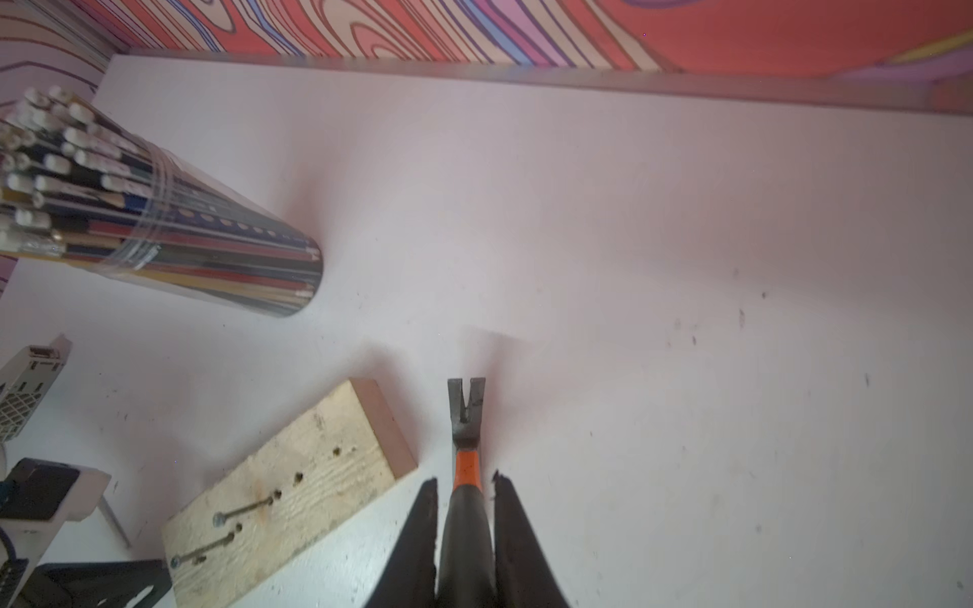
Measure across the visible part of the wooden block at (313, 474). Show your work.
True span ≈ 20.6 cm
Edge pixels: (173, 582), (391, 416)
Apparent span = √((391 − 173)² + (582 − 416)²) = 274 px
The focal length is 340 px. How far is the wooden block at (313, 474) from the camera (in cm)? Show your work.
Distance from the camera = focal length × true span / apparent span = 340 × 20.6 / 274 = 25.6 cm
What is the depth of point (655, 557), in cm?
22.5
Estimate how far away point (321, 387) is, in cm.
31.0
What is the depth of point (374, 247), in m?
0.327
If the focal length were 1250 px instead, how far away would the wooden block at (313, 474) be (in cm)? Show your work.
Distance from the camera = focal length × true span / apparent span = 1250 × 20.6 / 274 = 94.0 cm
